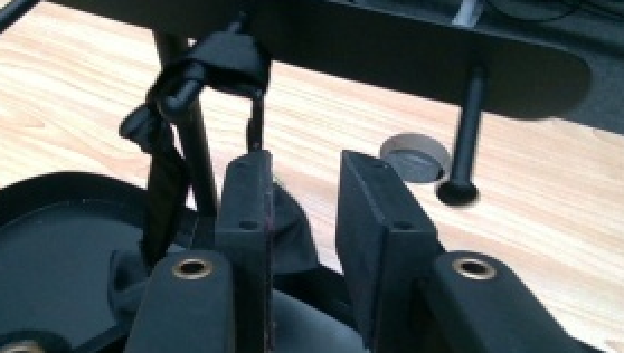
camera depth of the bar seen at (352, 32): 5.2 inches
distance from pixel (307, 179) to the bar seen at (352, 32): 8.3 inches
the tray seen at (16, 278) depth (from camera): 10.9 inches
